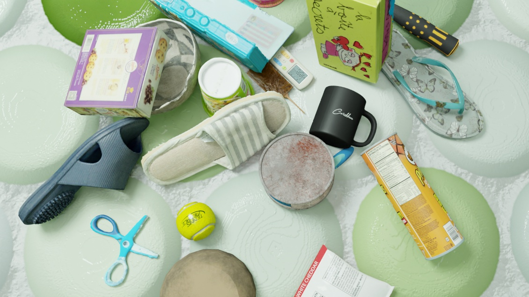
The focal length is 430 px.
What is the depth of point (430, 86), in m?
0.763
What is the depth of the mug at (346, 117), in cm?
76.4
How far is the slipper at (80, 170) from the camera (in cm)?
72.2
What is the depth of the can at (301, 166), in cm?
74.9
